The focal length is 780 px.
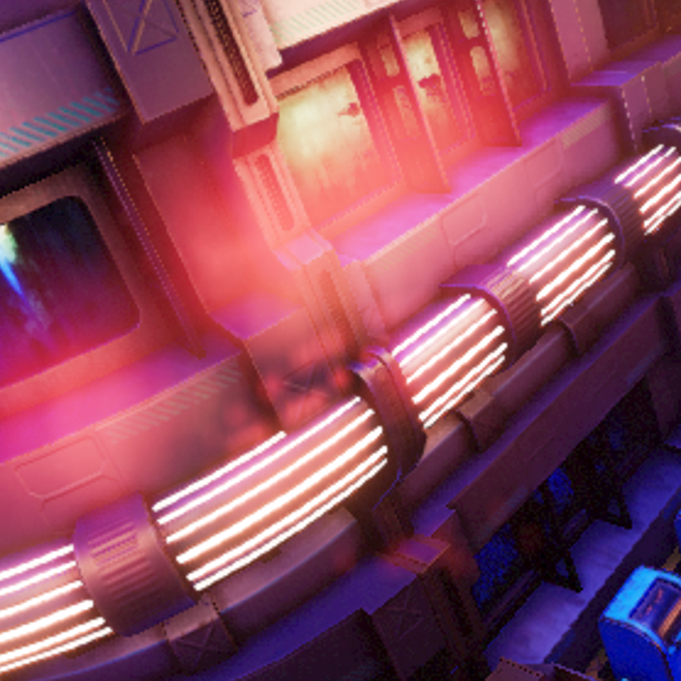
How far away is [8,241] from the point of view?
214 inches

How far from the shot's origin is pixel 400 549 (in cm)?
664

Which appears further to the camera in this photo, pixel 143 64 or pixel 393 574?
pixel 393 574

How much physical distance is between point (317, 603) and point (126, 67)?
432 centimetres

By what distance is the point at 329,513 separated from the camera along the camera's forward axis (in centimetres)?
667

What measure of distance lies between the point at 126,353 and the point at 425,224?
277cm

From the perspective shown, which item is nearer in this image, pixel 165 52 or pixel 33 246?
pixel 165 52

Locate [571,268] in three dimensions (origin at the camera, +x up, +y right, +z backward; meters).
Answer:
(0.63, 2.07, -7.22)

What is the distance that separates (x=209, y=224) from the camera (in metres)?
5.64

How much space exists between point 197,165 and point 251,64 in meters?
0.81

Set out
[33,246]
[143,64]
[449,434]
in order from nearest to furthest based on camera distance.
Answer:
[143,64] < [33,246] < [449,434]

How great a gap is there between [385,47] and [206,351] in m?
3.63

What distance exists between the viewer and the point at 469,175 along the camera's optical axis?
748 centimetres

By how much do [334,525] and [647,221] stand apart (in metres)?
4.40

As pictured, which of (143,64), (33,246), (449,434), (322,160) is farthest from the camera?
(449,434)

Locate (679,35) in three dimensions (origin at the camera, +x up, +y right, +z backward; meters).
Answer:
(3.73, 4.15, -10.06)

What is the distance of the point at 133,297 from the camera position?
18.3 feet

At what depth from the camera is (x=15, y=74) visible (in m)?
4.58

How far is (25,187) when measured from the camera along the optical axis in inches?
204

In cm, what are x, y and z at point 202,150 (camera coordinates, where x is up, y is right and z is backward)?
(131, -98, -550)

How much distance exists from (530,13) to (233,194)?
4.78m

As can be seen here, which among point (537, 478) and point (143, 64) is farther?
point (537, 478)

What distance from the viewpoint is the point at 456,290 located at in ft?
22.3
